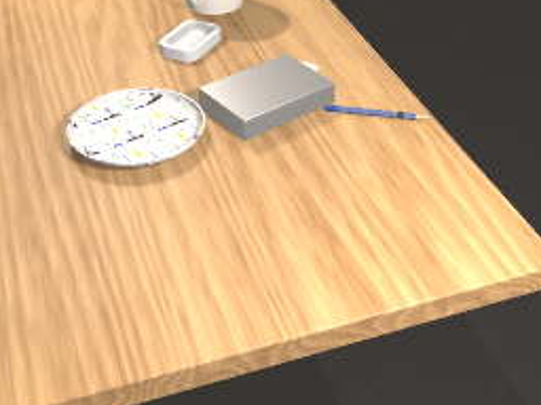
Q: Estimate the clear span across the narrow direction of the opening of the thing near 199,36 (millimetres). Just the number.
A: 41
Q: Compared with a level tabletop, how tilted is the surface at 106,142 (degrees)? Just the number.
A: 0
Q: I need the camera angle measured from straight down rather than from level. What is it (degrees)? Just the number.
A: 51
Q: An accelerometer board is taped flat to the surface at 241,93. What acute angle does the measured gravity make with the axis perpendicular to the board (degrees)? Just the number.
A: 0
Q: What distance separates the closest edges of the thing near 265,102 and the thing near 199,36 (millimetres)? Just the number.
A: 96
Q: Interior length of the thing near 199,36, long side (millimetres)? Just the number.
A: 68
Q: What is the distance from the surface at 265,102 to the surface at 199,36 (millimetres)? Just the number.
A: 216
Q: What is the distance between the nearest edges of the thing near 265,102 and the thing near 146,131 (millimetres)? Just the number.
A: 10
